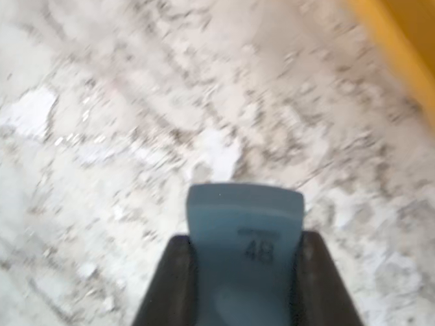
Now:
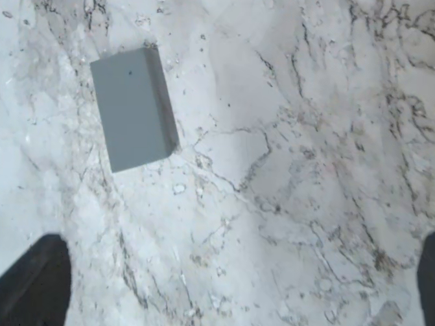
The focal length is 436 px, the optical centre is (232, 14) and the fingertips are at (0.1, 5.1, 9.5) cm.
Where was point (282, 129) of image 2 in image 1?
[61, 74]
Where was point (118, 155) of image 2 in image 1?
out of view
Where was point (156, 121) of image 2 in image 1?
out of view
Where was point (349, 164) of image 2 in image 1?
[125, 75]
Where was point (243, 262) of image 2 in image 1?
[72, 193]
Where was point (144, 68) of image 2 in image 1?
out of view
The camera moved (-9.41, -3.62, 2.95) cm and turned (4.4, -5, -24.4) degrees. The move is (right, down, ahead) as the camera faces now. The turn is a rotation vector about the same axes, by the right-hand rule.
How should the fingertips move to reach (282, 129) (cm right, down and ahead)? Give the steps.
Match in image 1: (61, 74)
Lens distortion: small
With the camera's turn undone = (61, 74) rotated by (-4.4, 5, 24.4) degrees = (85, 38)
Shift in x = 85 - 282 = -197 px
Pixels from centre = 85 - 232 = -147 px
Depth = (focal length × move right - pixels from centre × move ahead) / shift = (436 × (-9.41) - (-147) × 2.95) / (-197) = (-4102.76 - (-433.65)) / (-197) = -3669.11 / (-197) = 18.6 cm
Right of the camera ≈ 2.1 cm
Down from the camera ≈ 4.6 cm
Offset = (right, down, depth) - fingertips = (2.1, 4.6, 18.6) - (0.1, 5.1, 9.5) = (2.0, -0.5, 9.1) cm
Between the fingers? no
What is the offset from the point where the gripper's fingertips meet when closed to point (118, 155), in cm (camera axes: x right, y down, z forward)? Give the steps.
Match in image 1: out of view, so can't triangulate
Depth by eye ≈ 18.1 cm
Right of the camera ≈ -4.7 cm
Down from the camera ≈ 5.4 cm
Offset = (right, down, depth) - fingertips = (-4.7, 5.4, 18.1) - (0.1, 5.1, 9.5) = (-4.8, 0.3, 8.6) cm
Between the fingers? no
